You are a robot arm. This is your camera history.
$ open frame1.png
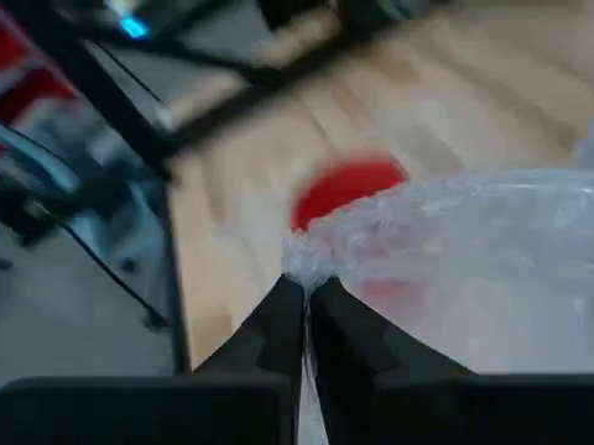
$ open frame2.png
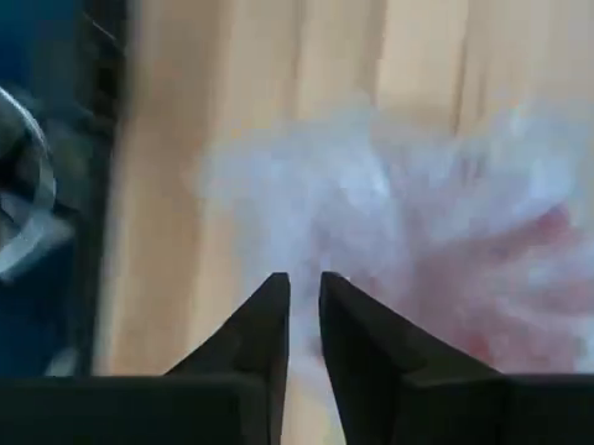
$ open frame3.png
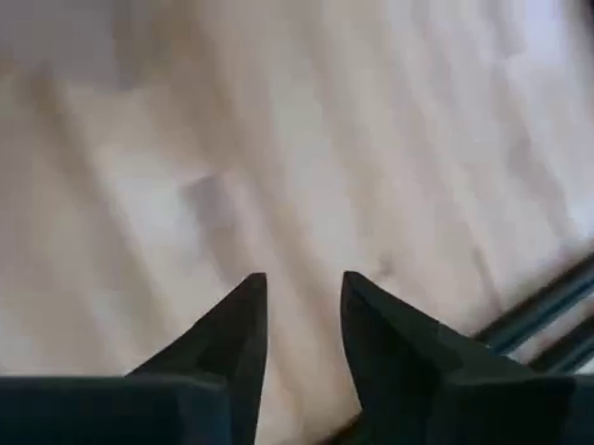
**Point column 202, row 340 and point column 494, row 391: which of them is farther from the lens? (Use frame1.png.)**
Point column 202, row 340.

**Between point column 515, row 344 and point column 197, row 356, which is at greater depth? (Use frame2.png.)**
Point column 515, row 344.

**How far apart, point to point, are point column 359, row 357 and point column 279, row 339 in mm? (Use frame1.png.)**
13 millimetres.

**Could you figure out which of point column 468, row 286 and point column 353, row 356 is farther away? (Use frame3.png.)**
Point column 468, row 286.

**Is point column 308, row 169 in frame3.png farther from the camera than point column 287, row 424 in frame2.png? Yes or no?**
Yes.

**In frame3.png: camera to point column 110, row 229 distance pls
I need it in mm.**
262 millimetres.

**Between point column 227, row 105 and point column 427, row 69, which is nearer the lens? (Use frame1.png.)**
Point column 427, row 69.

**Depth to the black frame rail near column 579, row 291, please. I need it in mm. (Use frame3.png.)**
397 millimetres.

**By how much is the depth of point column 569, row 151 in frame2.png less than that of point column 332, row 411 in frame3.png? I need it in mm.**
92 millimetres.

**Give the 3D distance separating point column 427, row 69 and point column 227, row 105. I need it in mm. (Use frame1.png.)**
301 millimetres.

